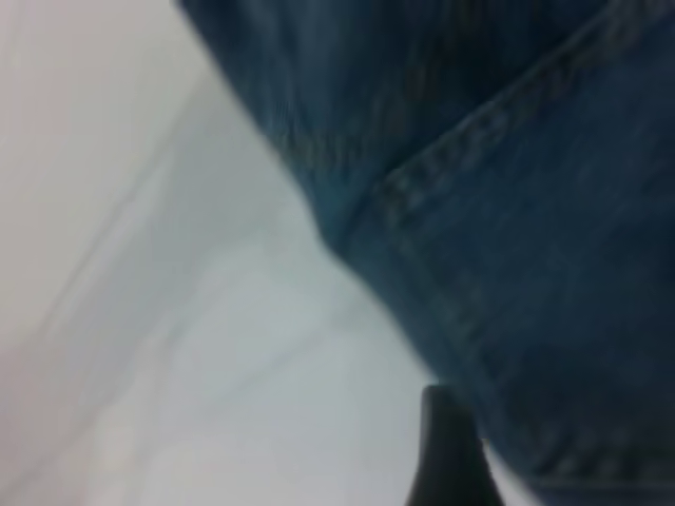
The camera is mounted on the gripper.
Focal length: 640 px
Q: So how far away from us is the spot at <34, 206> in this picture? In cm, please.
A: 37 cm
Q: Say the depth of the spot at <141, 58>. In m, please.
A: 0.34 m
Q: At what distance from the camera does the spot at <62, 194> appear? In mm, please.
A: 360 mm
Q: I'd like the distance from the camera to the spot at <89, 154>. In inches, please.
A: 14 in
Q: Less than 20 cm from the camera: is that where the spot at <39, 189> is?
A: no
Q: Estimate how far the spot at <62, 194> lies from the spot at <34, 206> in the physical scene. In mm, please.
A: 23 mm
